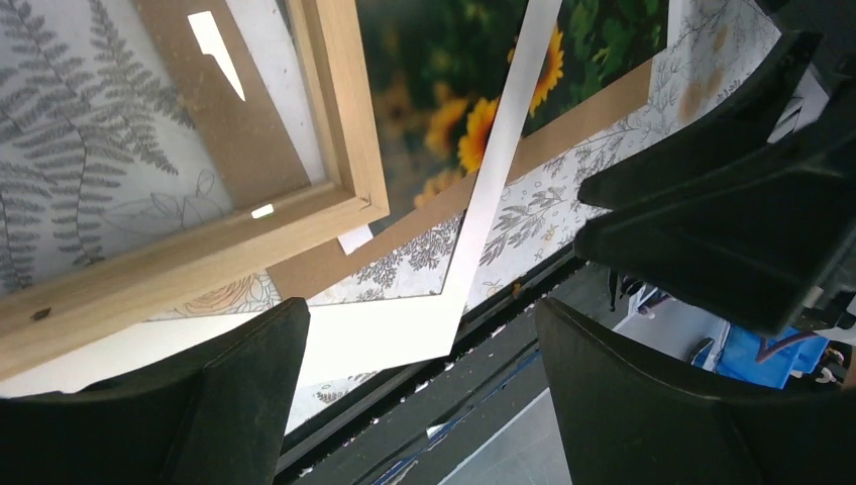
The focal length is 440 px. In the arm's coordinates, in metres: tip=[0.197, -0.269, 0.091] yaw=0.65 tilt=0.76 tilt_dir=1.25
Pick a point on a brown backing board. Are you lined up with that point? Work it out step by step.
Brown backing board: pixel (322, 267)
Spot straight below the gripper: (335, 236)
Offset right in the picture ≈ -0.002 m
Offset up in the picture ≈ -0.022 m
Picture right, in the arm's axes = (cos(yaw), sin(yaw)) = (cos(0.65), sin(0.65)) = (0.796, 0.605)
Picture up, in the arm's axes = (-sin(yaw), cos(yaw)) = (-0.605, 0.796)
Move = offset right × picture right + offset up × picture up = -0.002 × (0.796, 0.605) + (-0.022) × (-0.605, 0.796) = (0.012, -0.019) m
Target = tip + move = (0.197, -0.269) + (0.012, -0.019) = (0.209, -0.288) m
Distance to move = √(0.012² + (-0.019)²) = 0.022 m
Lined up (within 0.02 m)? 0.022 ≥ 0.02, so no
